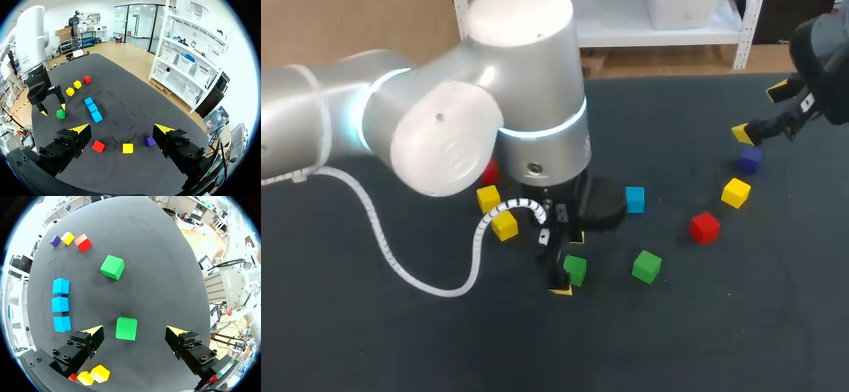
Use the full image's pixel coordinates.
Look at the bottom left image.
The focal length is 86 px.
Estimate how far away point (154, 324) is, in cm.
14.8
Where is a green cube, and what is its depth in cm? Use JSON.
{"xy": [125, 328], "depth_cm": 11.7}
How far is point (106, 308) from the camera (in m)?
0.150
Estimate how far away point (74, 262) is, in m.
0.161
